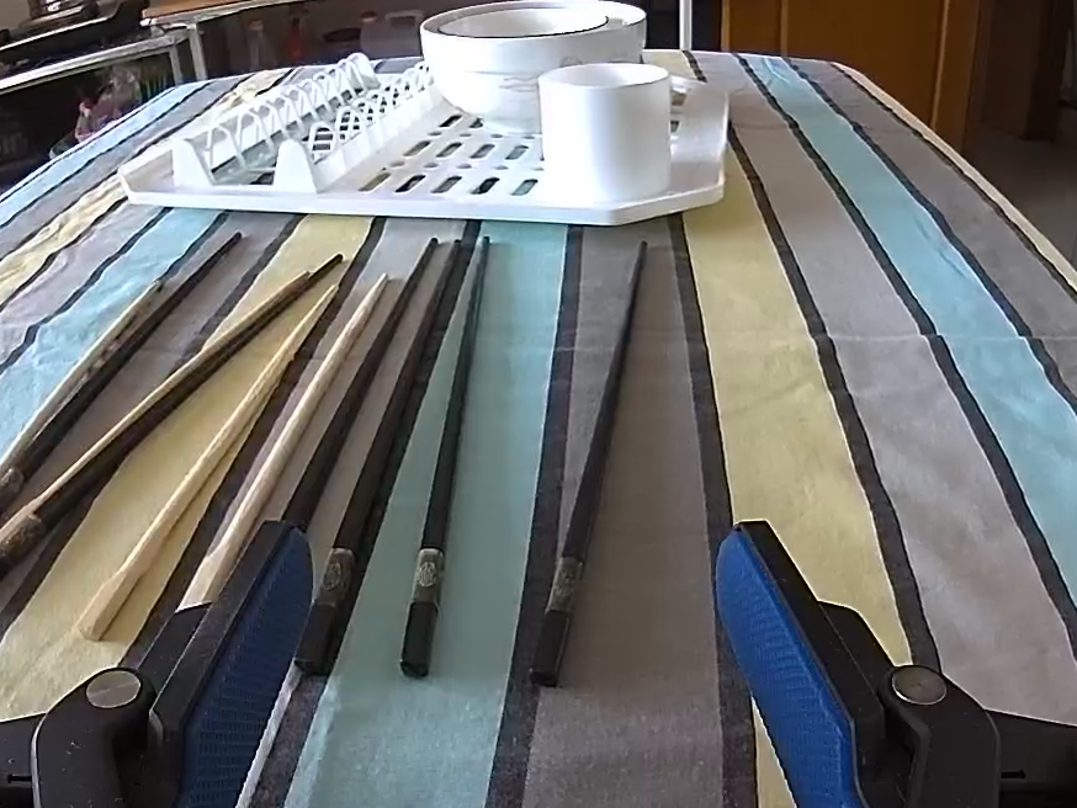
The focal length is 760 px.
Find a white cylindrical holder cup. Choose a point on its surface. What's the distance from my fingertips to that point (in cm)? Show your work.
Where the fingertips would meet: pixel (513, 553), depth ≈ 12.9 cm
White cylindrical holder cup: pixel (606, 115), depth ≈ 35.3 cm
Forward = object depth - fingertip depth = 35.3 - 12.9 = 22.4 cm
Right of the fingertips ≈ 4.7 cm
Down from the fingertips ≈ -14.7 cm
Distance = sqrt(forward^2 + right^2 + down^2) = sqrt(22.4^2 + 4.7^2 + (-14.7)^2) = 27.2 cm
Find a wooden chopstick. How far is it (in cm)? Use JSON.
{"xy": [551, 643], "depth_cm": 17.6}
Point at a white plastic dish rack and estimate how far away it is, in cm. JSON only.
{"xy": [360, 142], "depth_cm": 46.4}
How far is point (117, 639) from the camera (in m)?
0.180
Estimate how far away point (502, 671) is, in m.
0.174
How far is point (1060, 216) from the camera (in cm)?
203.3
